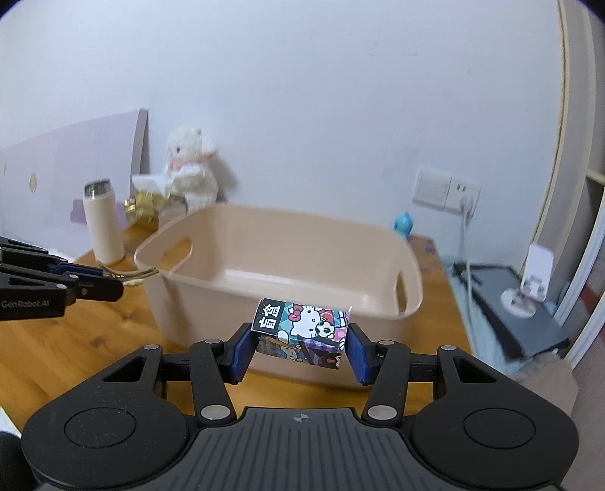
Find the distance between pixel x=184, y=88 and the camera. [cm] ~64.0 centimetres
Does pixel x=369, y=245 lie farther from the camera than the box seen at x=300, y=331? Yes
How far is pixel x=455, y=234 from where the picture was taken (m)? ~0.675 metres
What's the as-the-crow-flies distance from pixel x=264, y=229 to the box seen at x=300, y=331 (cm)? ~30.8 centimetres
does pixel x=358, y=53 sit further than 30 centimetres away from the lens Yes
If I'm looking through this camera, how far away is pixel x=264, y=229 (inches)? ~16.6 inches
